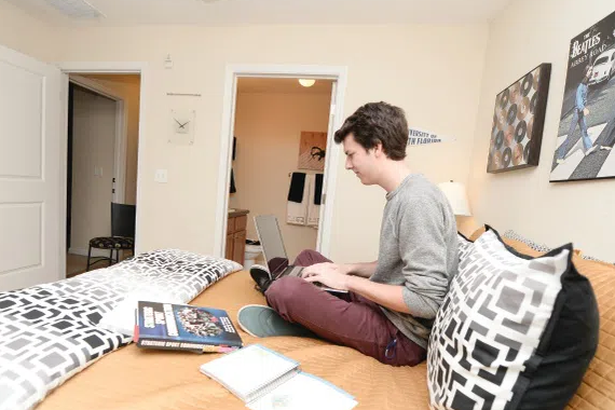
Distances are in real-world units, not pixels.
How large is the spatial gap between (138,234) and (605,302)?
121 inches

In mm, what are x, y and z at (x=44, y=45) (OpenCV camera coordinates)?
(-2319, -1394, 2813)

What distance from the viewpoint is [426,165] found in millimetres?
2749

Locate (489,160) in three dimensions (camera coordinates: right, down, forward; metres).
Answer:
(1.16, -0.28, 2.32)

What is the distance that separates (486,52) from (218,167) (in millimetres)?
2242

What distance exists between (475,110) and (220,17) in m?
2.11

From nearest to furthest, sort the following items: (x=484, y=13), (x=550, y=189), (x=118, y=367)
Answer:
(x=118, y=367), (x=550, y=189), (x=484, y=13)

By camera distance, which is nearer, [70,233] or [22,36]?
[22,36]

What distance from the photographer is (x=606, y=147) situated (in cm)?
126

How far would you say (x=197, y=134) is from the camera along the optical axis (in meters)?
2.86

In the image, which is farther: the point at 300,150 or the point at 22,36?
the point at 300,150

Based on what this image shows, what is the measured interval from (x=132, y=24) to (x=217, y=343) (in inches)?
119

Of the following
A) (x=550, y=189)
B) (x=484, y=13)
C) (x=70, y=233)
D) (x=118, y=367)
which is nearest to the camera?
(x=118, y=367)

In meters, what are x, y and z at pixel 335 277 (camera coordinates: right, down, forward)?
(0.09, 0.25, 1.11)

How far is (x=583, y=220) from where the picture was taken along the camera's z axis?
137cm

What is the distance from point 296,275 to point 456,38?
2.36 meters

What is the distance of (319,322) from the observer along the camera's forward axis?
1.05 m

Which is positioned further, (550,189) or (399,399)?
(550,189)

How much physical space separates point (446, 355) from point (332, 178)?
84.2 inches

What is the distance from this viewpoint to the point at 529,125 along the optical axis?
5.99 feet

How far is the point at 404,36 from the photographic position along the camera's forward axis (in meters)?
2.74

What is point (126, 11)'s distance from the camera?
2626 mm

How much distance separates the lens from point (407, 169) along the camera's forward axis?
1.26 m
